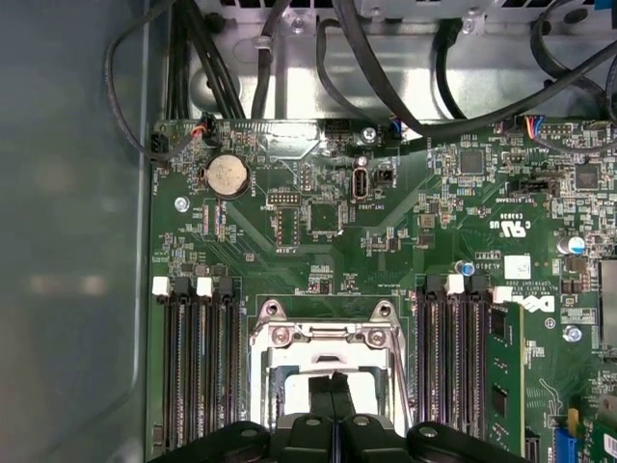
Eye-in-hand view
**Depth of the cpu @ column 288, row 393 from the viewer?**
approx. 0.180 metres

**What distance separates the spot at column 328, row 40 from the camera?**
approx. 0.210 metres

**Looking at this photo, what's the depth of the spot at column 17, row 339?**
approx. 0.110 metres

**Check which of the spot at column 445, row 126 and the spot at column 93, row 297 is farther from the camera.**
the spot at column 445, row 126

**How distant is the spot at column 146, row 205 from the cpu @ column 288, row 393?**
approx. 0.115 metres

